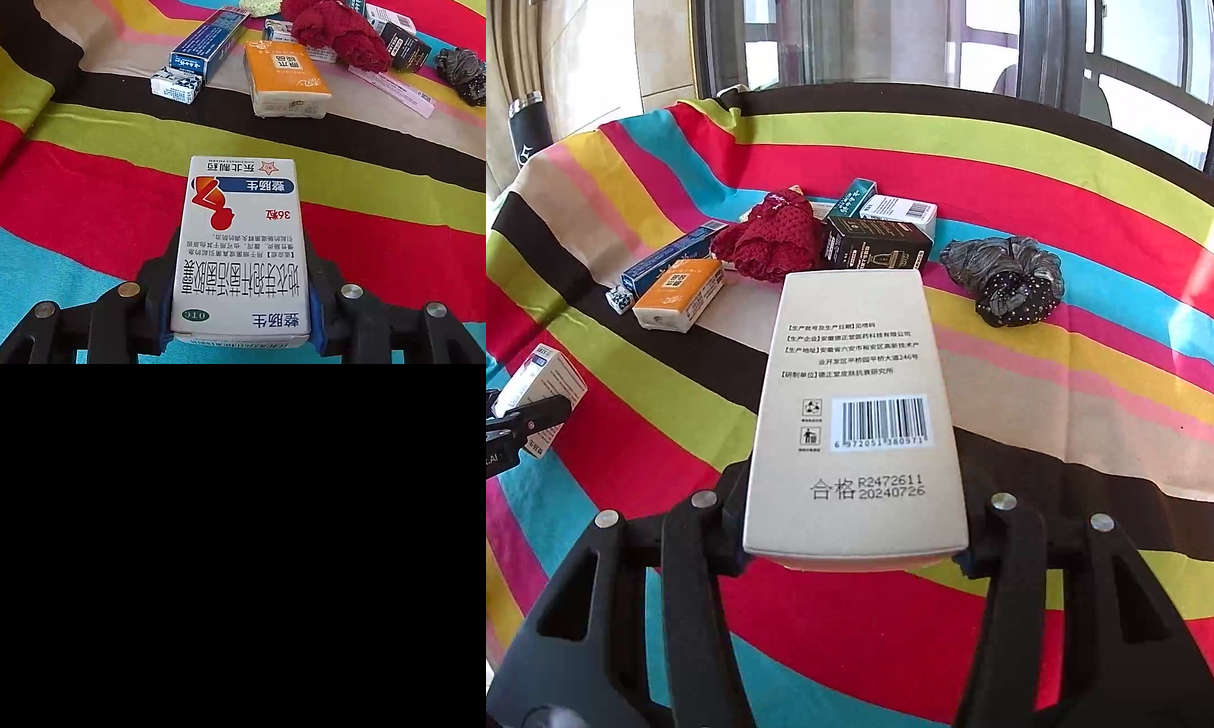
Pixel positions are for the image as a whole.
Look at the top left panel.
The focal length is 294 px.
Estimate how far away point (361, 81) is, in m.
0.257
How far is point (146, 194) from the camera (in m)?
0.153
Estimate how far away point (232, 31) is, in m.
0.241
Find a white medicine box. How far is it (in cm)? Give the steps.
Pixel: (240, 239)
Opposite edges: (177, 249), (305, 254)
Apparent span = sqrt((305 - 177)^2 + (254 - 249)^2) = 128 px
True span: about 4.0 cm
Depth = focal length * true span / apparent span = 294 * 4.0 / 128 = 9.2 cm
